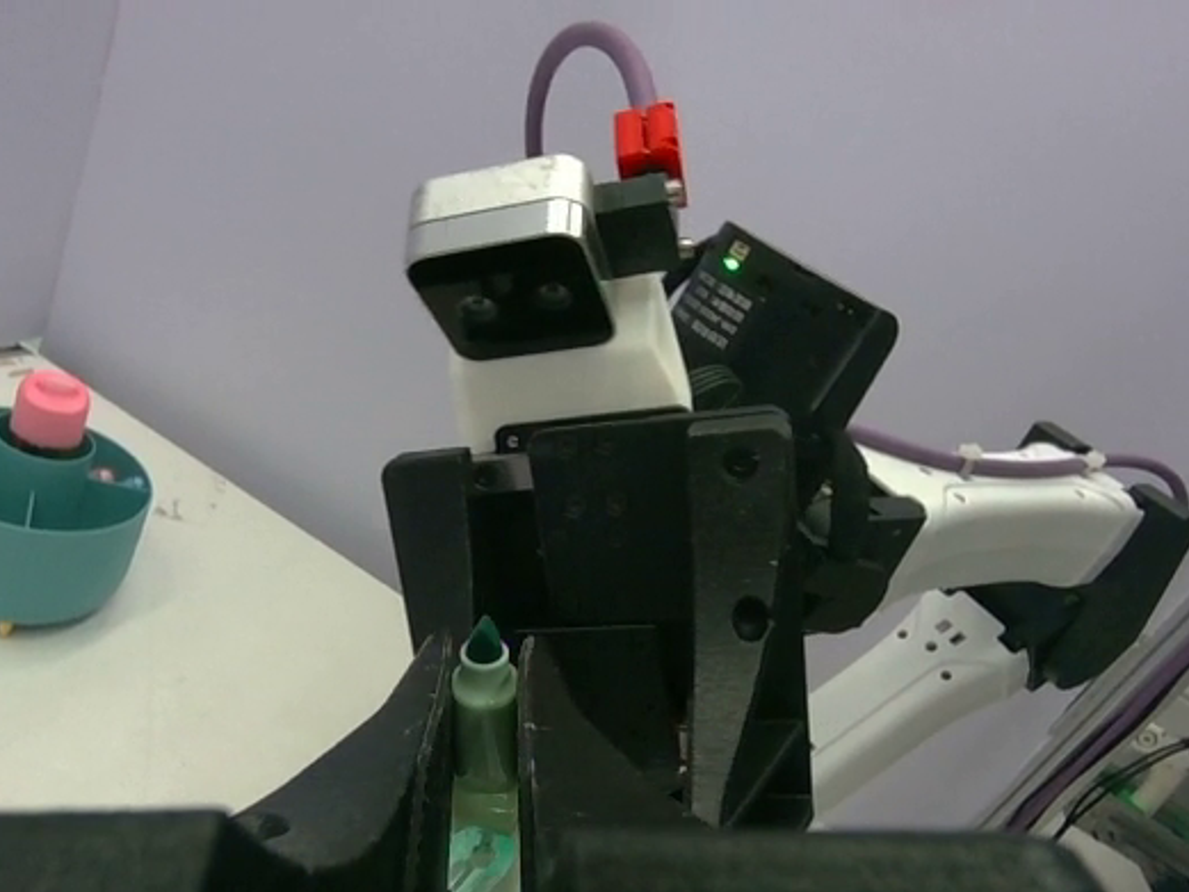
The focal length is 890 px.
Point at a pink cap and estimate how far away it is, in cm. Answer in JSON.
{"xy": [49, 416], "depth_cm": 55.1}
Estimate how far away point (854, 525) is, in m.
0.310
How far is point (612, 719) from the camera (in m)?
0.202
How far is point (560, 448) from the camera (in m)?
0.205
